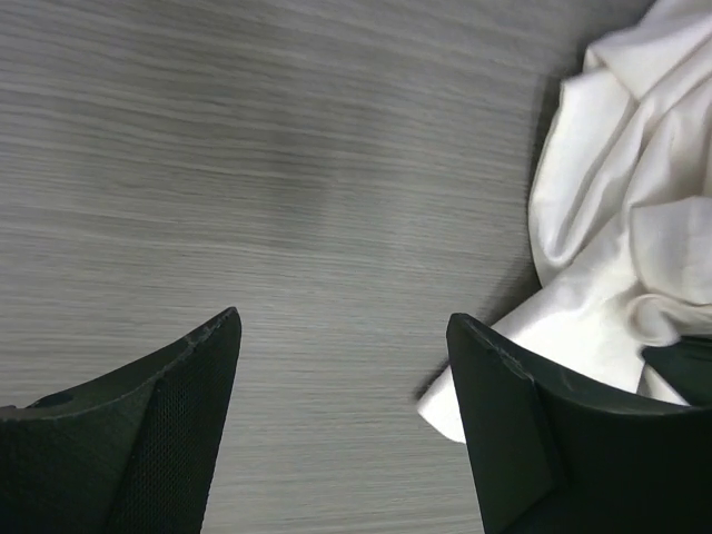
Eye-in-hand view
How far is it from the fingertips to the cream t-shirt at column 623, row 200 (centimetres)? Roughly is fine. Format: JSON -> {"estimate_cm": 19}
